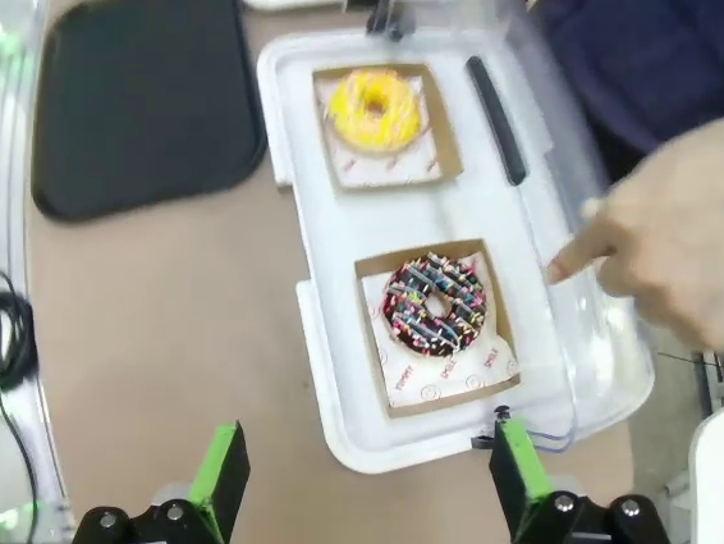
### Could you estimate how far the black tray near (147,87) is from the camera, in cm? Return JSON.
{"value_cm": 45.8}

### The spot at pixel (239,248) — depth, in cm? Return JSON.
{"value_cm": 42.7}

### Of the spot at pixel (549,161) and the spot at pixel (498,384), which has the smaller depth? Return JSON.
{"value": "spot at pixel (498,384)"}

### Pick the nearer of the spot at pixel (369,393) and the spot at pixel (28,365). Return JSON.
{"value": "spot at pixel (369,393)"}

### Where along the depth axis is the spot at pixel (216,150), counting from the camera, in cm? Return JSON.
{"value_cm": 44.9}

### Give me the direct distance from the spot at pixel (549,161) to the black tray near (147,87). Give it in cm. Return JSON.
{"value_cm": 45.9}

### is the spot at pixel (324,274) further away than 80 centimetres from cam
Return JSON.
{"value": false}

